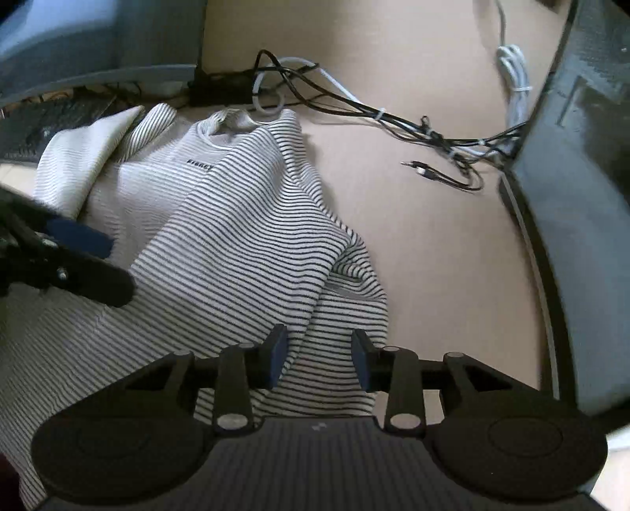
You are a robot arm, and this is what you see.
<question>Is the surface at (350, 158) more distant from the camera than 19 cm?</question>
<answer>Yes.</answer>
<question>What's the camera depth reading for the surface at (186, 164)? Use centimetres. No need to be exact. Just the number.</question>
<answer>23</answer>
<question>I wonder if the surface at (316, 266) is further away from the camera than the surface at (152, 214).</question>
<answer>No.</answer>
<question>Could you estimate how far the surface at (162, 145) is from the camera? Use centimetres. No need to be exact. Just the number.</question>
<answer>25</answer>
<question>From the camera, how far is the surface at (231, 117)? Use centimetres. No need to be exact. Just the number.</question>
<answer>27</answer>
